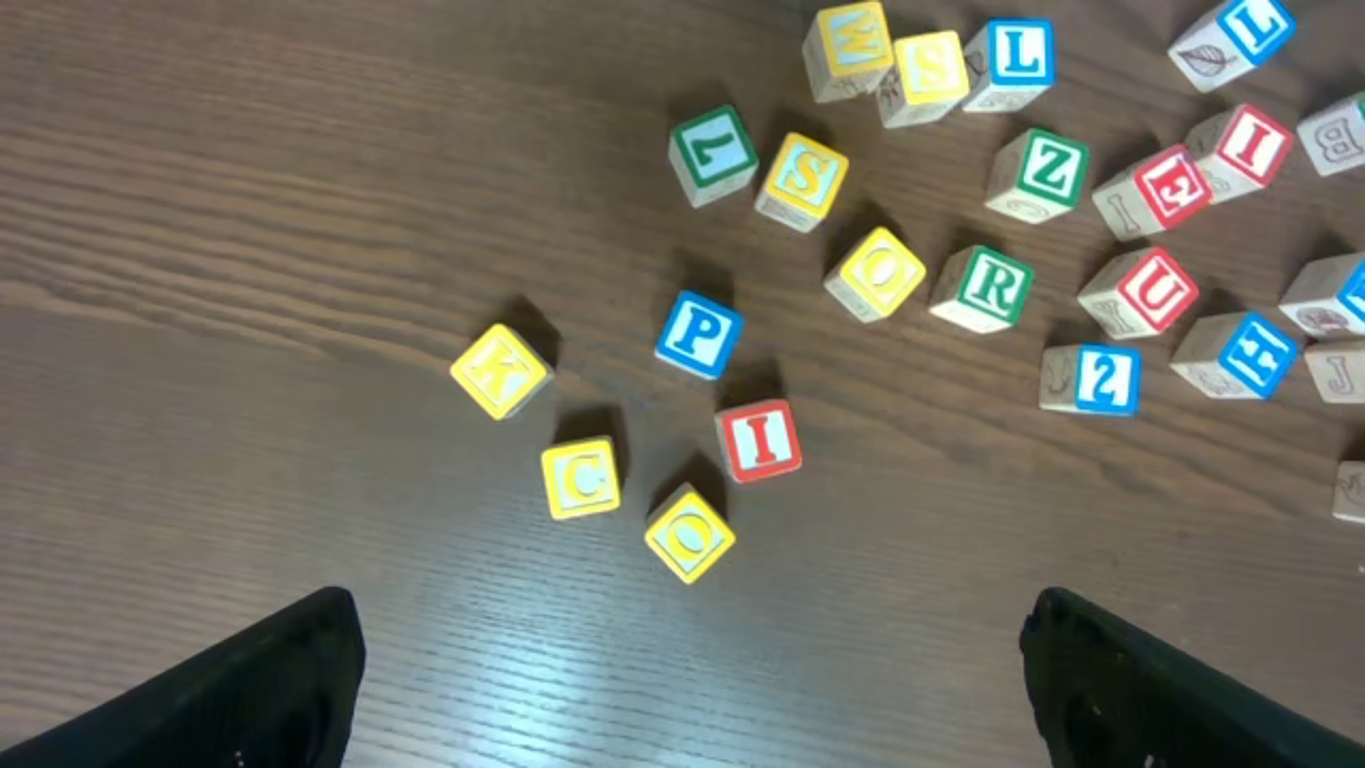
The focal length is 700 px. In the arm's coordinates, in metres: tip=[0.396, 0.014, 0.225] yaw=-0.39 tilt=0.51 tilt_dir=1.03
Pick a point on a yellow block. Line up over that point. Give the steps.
Yellow block: pixel (576, 461)
Where the gripper would land: (642, 478)
Error right in the image: about -0.028 m
Error up in the image: about 0.009 m
Image right, in the arm's axes = (cos(yaw), sin(yaw)) = (cos(-0.39), sin(-0.39)) = (0.925, -0.380)
Image up, in the arm's axes = (-sin(yaw), cos(yaw)) = (0.380, 0.925)
Move = error right * image right + error up * image up = -0.028 * (0.925, -0.380) + 0.009 * (0.380, 0.925) = (-0.022, 0.019) m
New position = tip + move = (0.396, 0.014) + (-0.022, 0.019) = (0.374, 0.033) m
Distance to move = sqrt((-0.022)^2 + 0.019^2) = 0.029 m
Already lined up (within 0.02 m)? 0.029 >= 0.02, so no
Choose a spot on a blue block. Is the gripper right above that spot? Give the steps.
Blue block: pixel (704, 327)
Where the gripper would land: (642, 478)
Error right in the image: about 0.026 m
Error up in the image: about 0.067 m
Image right, in the arm's axes = (cos(yaw), sin(yaw)) = (cos(-0.39), sin(-0.39)) = (0.925, -0.380)
Image up, in the arm's axes = (-sin(yaw), cos(yaw)) = (0.380, 0.925)
Move = error right * image right + error up * image up = 0.026 * (0.925, -0.380) + 0.067 * (0.380, 0.925) = (0.050, 0.052) m
New position = tip + move = (0.396, 0.014) + (0.050, 0.052) = (0.446, 0.066) m
Distance to move = sqrt(0.050^2 + 0.052^2) = 0.072 m
Lined up (within 0.02 m)? 0.072 >= 0.02, so no
